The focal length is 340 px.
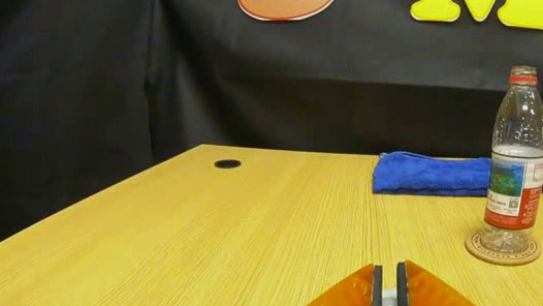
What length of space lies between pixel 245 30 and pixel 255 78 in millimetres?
143

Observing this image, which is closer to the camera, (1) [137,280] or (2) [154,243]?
(1) [137,280]

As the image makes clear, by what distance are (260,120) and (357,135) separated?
0.241m

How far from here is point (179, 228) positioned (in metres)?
0.401

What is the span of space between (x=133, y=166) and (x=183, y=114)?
22.2 cm

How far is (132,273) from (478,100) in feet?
2.295

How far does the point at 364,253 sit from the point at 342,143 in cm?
43.6

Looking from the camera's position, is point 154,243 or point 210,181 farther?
point 210,181

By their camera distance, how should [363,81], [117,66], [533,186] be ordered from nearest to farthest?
[533,186]
[363,81]
[117,66]

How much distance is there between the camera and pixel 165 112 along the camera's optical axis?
0.912 metres

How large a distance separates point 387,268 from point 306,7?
0.662 meters

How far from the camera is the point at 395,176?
0.520m

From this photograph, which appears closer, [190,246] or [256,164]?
[190,246]

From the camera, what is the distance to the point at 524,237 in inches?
10.50

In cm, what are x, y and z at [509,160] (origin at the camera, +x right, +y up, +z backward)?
(22.2, -1.1, -25.3)

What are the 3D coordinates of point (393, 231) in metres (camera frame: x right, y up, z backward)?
(0.144, -0.111, -0.376)

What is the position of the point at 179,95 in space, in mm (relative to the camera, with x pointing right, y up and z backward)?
(-269, 172, -898)

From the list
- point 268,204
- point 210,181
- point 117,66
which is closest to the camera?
point 268,204

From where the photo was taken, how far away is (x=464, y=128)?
2.028ft

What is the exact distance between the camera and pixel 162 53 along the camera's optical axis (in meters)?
0.876

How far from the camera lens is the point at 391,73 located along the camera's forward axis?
0.648 m

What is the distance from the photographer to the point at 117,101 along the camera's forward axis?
0.831m

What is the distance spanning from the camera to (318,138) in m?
0.757
